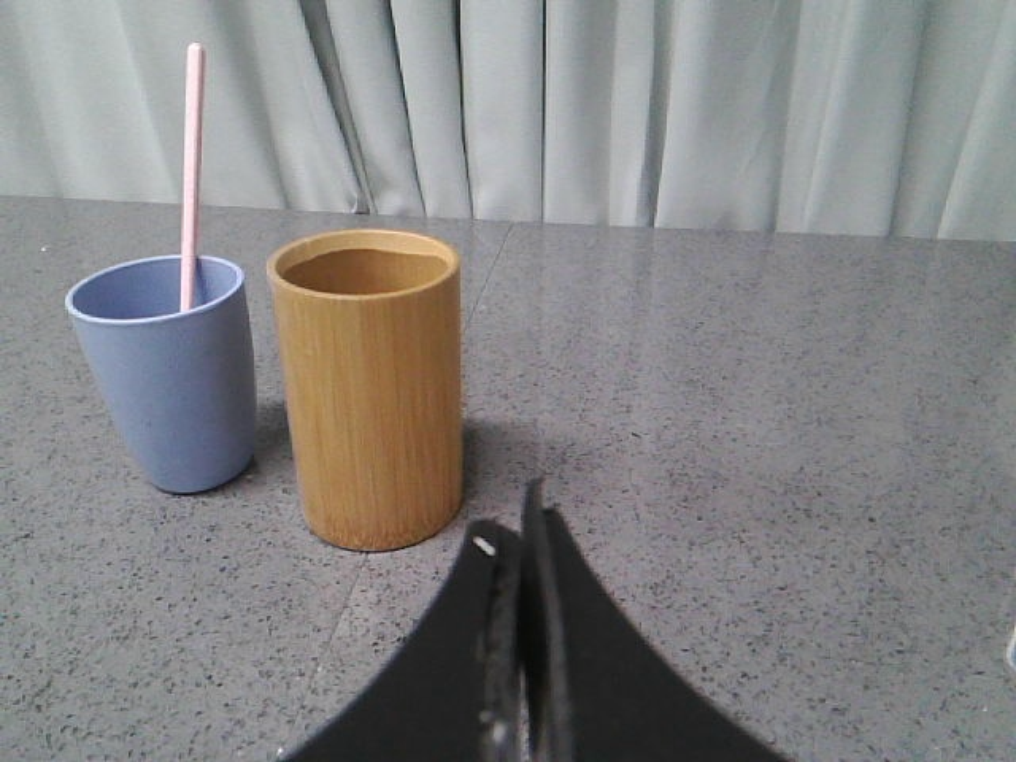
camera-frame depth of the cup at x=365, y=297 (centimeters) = 30.9
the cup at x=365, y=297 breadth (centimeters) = 7.6
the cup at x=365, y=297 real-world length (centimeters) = 14.9
